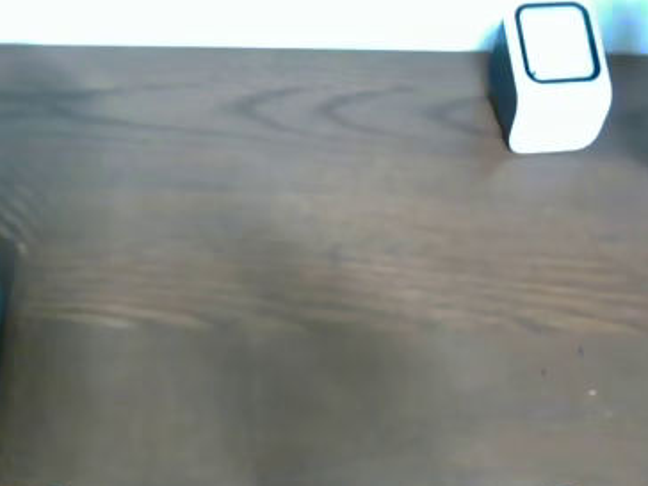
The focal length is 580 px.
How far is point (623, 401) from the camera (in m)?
0.44
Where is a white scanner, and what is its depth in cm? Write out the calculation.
Location: (554, 77)
Edges: (490, 74), (607, 74)
Size in pixels = 607 - 490 = 117 px
True size ~ 10.5 cm
Distance from the camera = focal length * true size / size in pixels = 580 * 10.5 / 117 = 52.1 cm
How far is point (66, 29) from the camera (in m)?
0.62
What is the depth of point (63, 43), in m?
0.63
